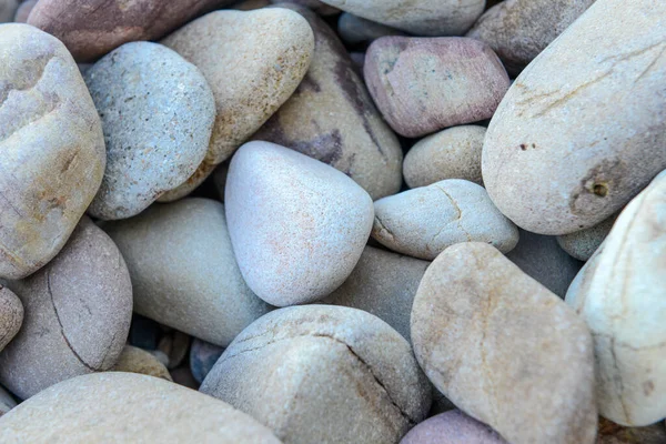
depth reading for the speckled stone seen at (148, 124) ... 37.7 centimeters
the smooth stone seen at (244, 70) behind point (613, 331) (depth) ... 8.0 centimeters
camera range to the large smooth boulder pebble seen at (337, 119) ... 41.0 centimeters
